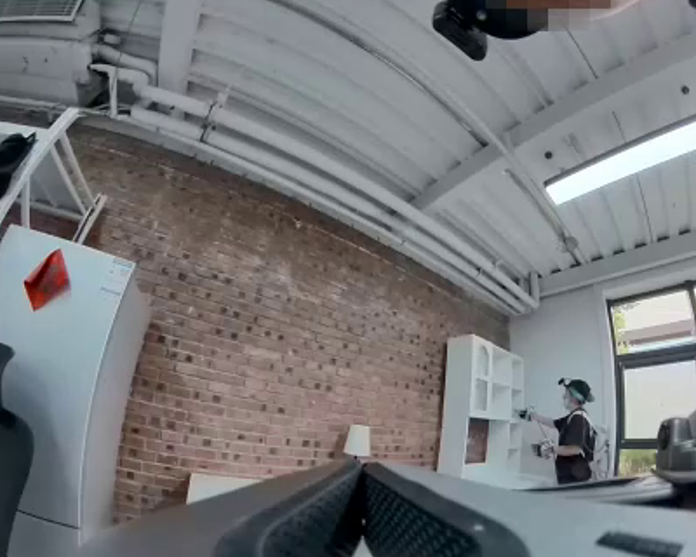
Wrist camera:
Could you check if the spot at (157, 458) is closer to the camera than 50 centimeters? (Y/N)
N
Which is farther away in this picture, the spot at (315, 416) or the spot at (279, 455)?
the spot at (315, 416)
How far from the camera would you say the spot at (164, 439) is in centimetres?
101 centimeters
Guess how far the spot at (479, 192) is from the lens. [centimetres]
209 centimeters
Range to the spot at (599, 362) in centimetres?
198 centimeters
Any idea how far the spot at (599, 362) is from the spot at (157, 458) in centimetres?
377 centimeters
